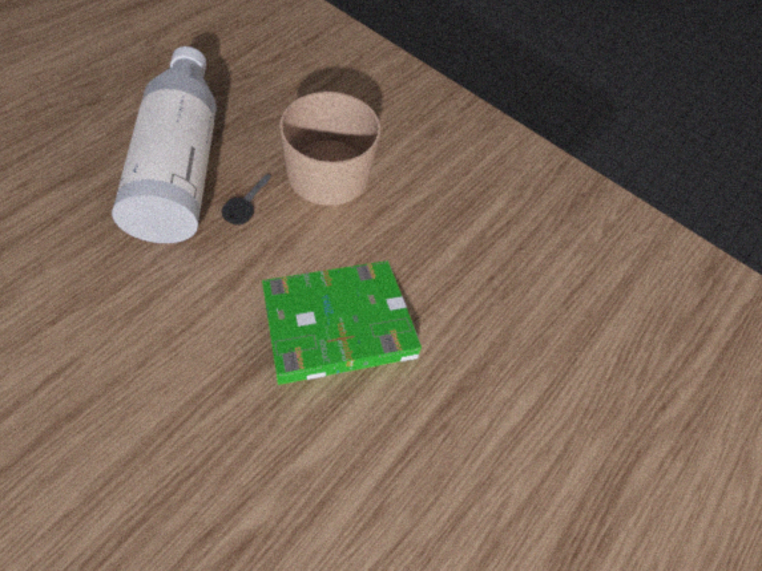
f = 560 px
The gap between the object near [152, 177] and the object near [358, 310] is 6 cm.
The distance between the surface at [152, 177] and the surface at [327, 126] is 16 cm.
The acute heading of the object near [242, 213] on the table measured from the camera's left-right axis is 62 degrees.
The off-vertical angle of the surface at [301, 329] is 77 degrees.
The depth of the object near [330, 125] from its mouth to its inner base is 5 cm.
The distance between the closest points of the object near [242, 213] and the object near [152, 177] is 2 cm.
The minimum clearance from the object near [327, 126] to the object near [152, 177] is 6 cm.
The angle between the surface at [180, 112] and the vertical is 69 degrees.
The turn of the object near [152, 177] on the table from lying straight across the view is 87 degrees.
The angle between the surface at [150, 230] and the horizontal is 90 degrees.
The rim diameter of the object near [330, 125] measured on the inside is 8 cm.
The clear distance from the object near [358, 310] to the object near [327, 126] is 6 cm.
